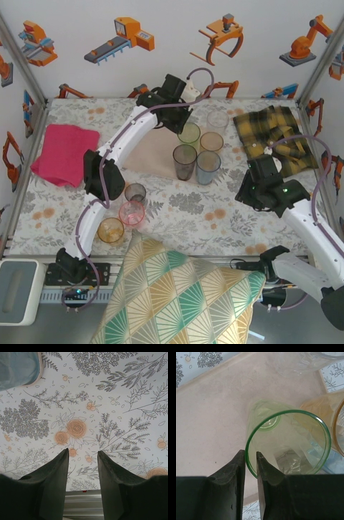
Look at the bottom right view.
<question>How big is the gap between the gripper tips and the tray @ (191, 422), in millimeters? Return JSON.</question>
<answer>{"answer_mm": 169}</answer>
